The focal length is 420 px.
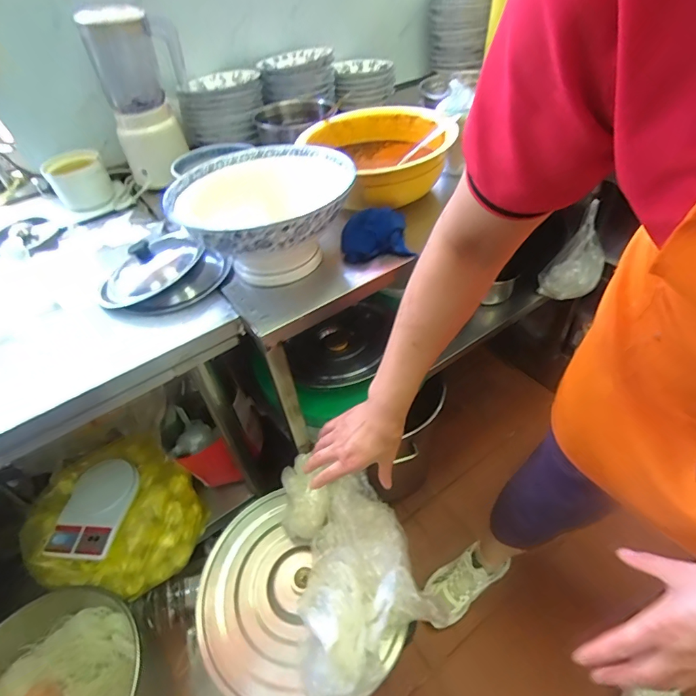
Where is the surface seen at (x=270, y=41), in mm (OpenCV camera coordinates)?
(-183, -723, 998)

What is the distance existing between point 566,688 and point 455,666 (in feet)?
0.764

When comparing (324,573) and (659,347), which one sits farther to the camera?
(324,573)

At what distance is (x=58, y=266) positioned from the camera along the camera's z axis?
0.793 metres

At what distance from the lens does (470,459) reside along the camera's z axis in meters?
1.290

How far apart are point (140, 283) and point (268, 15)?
2.363 feet

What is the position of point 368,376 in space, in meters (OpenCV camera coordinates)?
(0.040, 0.056, 0.848)

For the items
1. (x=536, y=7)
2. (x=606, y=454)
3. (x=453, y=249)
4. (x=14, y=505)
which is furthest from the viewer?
(x=14, y=505)

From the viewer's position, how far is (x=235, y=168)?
28.68 inches

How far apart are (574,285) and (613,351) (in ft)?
1.920

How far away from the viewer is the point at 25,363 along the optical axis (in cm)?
67.6

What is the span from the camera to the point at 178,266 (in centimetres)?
71.2

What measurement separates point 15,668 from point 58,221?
2.886ft

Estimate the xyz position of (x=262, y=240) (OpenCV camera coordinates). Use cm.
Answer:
(-11.5, -14.5, 57.2)

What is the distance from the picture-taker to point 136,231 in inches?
33.31

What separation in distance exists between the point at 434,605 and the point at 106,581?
673 millimetres

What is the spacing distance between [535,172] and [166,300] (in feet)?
1.890

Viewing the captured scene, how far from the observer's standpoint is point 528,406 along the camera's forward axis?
1355 mm

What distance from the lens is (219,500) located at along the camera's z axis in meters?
1.079

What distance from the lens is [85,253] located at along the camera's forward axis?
0.823m

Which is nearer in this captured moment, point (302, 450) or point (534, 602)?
point (302, 450)

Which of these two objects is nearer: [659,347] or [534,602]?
[659,347]

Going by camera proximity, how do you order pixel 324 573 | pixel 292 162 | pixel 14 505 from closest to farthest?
pixel 324 573
pixel 292 162
pixel 14 505
